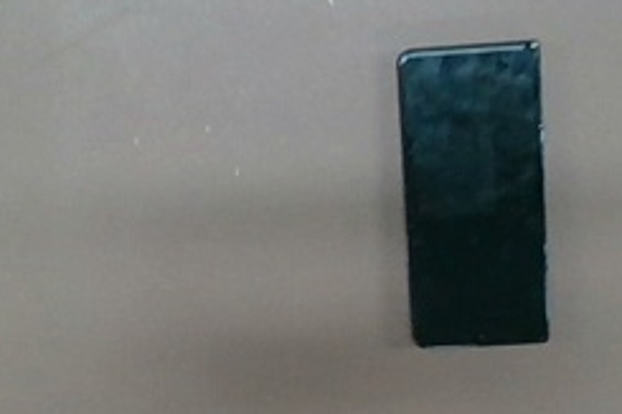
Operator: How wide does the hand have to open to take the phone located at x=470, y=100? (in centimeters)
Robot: From the image, the width of the phone located at x=470, y=100 is estimated at 7.1 centimeters.
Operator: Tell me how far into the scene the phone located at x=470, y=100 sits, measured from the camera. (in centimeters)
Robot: The phone located at x=470, y=100 has a depth from the camera of 50.2 centimeters.
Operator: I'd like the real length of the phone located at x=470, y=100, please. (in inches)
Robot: Taking its longest dimension, the phone located at x=470, y=100 measures about 6.1 inches.
